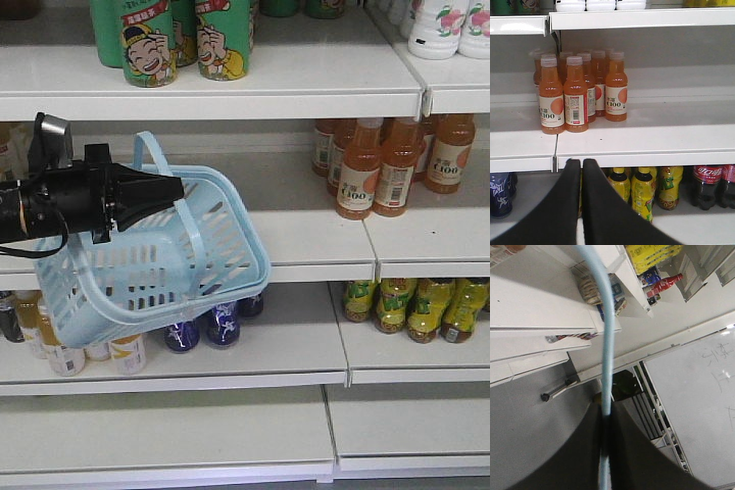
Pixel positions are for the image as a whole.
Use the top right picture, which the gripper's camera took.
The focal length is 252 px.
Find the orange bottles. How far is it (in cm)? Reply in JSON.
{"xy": [567, 94], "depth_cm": 64.4}
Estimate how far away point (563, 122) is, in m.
0.68
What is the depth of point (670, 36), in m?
0.82
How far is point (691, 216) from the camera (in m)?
0.78
